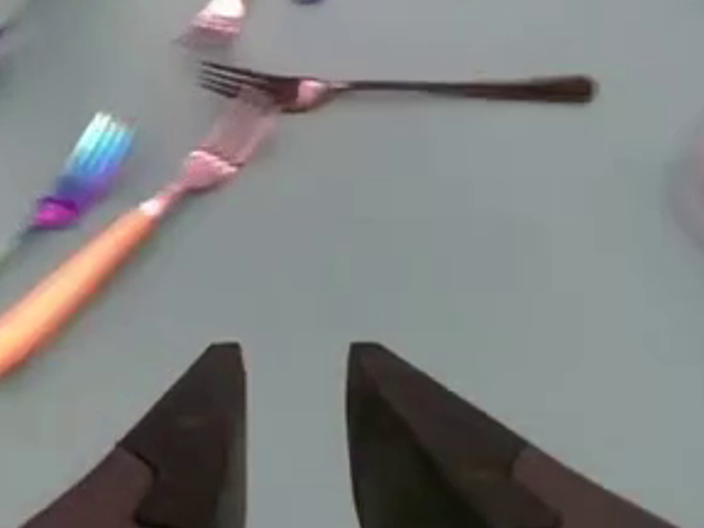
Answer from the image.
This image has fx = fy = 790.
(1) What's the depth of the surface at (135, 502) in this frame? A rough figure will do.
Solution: 6 cm
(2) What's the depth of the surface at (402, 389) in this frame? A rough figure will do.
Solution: 9 cm
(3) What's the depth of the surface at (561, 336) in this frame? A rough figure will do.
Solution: 36 cm
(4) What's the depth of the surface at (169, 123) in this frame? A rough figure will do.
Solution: 42 cm
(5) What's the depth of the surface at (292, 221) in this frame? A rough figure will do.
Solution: 39 cm
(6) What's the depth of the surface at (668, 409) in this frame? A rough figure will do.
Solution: 35 cm
